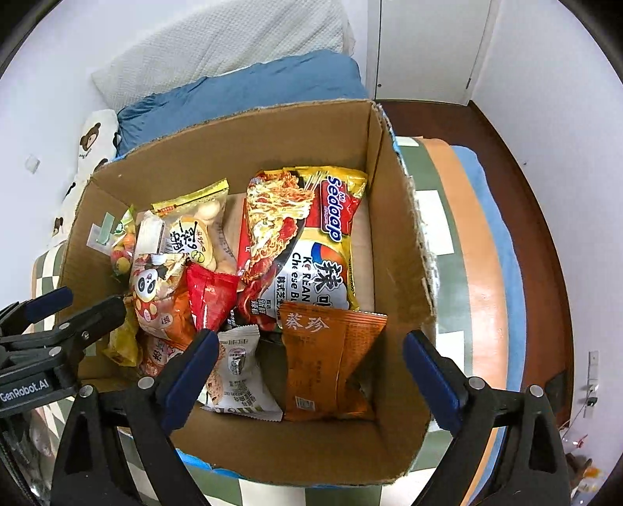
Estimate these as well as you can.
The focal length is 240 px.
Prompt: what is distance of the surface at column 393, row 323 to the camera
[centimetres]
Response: About 15.6 cm.

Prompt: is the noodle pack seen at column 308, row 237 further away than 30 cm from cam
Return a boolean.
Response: False

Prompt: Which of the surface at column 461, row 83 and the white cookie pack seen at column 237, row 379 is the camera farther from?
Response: The surface at column 461, row 83.

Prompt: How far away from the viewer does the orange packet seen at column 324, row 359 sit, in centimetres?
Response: About 16.3 cm.

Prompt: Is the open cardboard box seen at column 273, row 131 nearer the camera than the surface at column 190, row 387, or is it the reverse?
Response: The surface at column 190, row 387.

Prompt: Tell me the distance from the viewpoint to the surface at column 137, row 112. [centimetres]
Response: About 91.4 cm.

